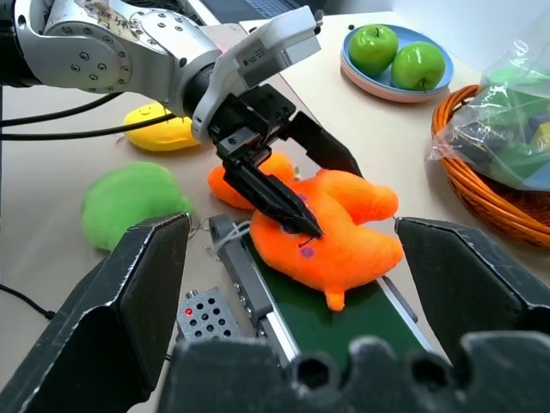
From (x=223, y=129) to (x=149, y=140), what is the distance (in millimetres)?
174

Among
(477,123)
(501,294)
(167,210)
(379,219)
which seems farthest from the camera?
(477,123)

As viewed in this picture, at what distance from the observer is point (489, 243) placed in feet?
0.23

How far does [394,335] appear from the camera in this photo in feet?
0.74

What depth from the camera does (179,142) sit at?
1.240 ft

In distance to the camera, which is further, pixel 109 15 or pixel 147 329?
pixel 109 15

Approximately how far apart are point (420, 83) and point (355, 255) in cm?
38.8

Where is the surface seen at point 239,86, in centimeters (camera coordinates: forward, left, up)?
(22.0, 2.0, 7.8)

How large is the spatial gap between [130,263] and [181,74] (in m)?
0.20

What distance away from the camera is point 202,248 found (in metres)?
0.32

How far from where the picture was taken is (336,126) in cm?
47.6

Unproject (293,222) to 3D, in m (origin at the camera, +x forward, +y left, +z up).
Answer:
(0.226, -0.015, -0.011)

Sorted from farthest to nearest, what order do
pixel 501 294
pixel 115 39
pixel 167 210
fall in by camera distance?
pixel 167 210, pixel 115 39, pixel 501 294

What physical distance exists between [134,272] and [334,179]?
19.4 cm

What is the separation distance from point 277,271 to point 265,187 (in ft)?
0.21

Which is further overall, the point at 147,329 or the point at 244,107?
the point at 244,107

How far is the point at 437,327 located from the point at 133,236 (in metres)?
0.08

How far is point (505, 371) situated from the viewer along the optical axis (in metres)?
0.04

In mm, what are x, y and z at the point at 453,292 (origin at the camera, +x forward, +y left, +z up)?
(76, -41, -20)

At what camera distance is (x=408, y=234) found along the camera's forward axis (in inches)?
3.81

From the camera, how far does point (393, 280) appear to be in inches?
12.87

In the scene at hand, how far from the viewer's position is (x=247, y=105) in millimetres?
231

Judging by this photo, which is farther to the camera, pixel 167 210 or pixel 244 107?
pixel 167 210
